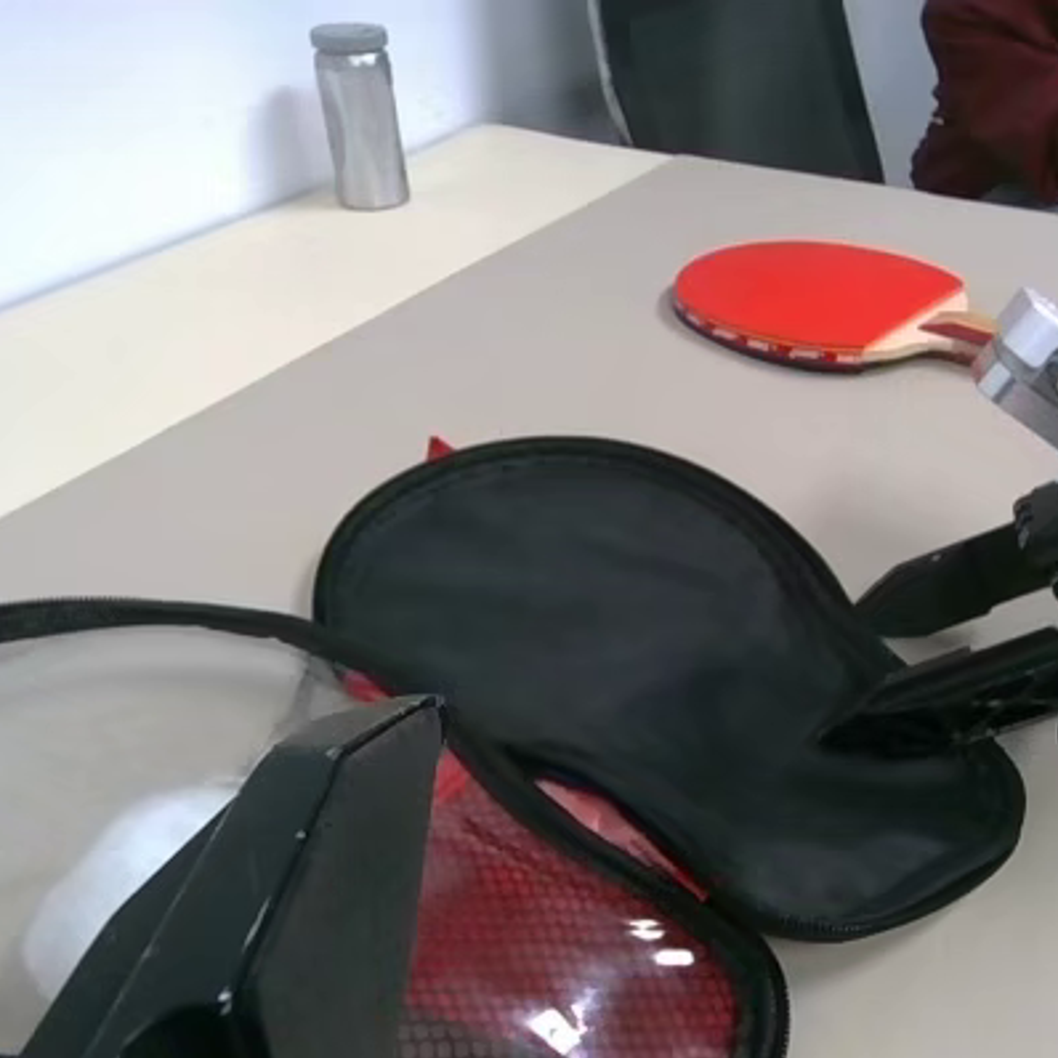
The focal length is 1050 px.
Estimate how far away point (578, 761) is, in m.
0.30
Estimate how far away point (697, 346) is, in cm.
58.3
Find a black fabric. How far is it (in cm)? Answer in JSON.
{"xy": [623, 618], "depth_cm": 39.1}
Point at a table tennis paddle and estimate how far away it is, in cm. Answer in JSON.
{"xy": [828, 307], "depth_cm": 58.6}
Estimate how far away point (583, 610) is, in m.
0.39
